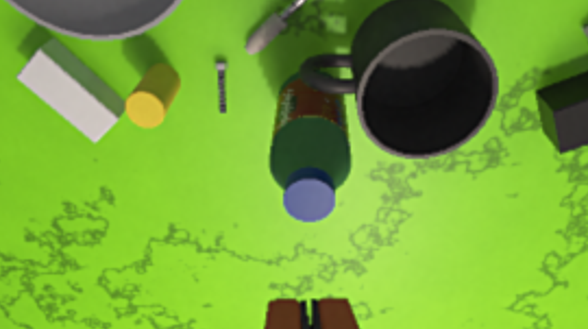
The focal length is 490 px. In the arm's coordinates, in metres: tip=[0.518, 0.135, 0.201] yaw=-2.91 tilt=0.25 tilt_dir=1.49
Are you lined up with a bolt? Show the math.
Bolt: pixel (221, 83)
Going straight down, the gripper lands at: (313, 6)
Error right in the image: about -0.070 m
Error up in the image: about -0.053 m
Image right, in the arm's axes = (cos(yaw), sin(yaw)) = (cos(-2.91), sin(-2.91)) = (-0.973, -0.230)
Image up, in the arm's axes = (-sin(yaw), cos(yaw)) = (0.230, -0.973)
Move = error right * image right + error up * image up = -0.070 * (-0.973, -0.230) + (-0.053) * (0.230, -0.973) = (0.056, 0.068) m
New position = tip + move = (0.518, 0.135) + (0.056, 0.068) = (0.574, 0.203) m
Distance to move = sqrt(0.056^2 + 0.068^2) = 0.088 m
Lined up (within 0.02 m)? 0.088 >= 0.02, so no
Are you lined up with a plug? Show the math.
Plug: pixel (277, 22)
Going straight down, the gripper lands at: (313, 6)
Error right in the image: about -0.025 m
Error up in the image: about -0.007 m
Image right, in the arm's axes = (cos(yaw), sin(yaw)) = (cos(-2.91), sin(-2.91)) = (-0.973, -0.230)
Image up, in the arm's axes = (-sin(yaw), cos(yaw)) = (0.230, -0.973)
Move = error right * image right + error up * image up = -0.025 * (-0.973, -0.230) + (-0.007) * (0.230, -0.973) = (0.023, 0.013) m
New position = tip + move = (0.518, 0.135) + (0.023, 0.013) = (0.541, 0.148) m
Distance to move = sqrt(0.023^2 + 0.013^2) = 0.026 m
Lined up (within 0.02 m)? 0.026 >= 0.02, so no
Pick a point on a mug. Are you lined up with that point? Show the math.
Mug: pixel (414, 79)
Going straight down, the gripper lands at: (313, 6)
Error right in the image: about 0.076 m
Error up in the image: about -0.052 m
Image right, in the arm's axes = (cos(yaw), sin(yaw)) = (cos(-2.91), sin(-2.91)) = (-0.973, -0.230)
Image up, in the arm's axes = (-sin(yaw), cos(yaw)) = (0.230, -0.973)
Move = error right * image right + error up * image up = 0.076 * (-0.973, -0.230) + (-0.052) * (0.230, -0.973) = (-0.086, 0.033) m
New position = tip + move = (0.518, 0.135) + (-0.086, 0.033) = (0.432, 0.168) m
Distance to move = sqrt((-0.086)^2 + 0.033^2) = 0.092 m
Lined up (within 0.02 m)? 0.092 >= 0.02, so no
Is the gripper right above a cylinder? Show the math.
Cylinder: pixel (153, 94)
Going straight down, the gripper lands at: (313, 6)
Error right in the image: about -0.109 m
Error up in the image: about -0.042 m
Image right, in the arm's axes = (cos(yaw), sin(yaw)) = (cos(-2.91), sin(-2.91)) = (-0.973, -0.230)
Image up, in the arm's axes = (-sin(yaw), cos(yaw)) = (0.230, -0.973)
Move = error right * image right + error up * image up = -0.109 * (-0.973, -0.230) + (-0.042) * (0.230, -0.973) = (0.096, 0.066) m
New position = tip + move = (0.518, 0.135) + (0.096, 0.066) = (0.614, 0.201) m
Distance to move = sqrt(0.096^2 + 0.066^2) = 0.116 m
Lined up (within 0.02 m)? 0.116 >= 0.02, so no
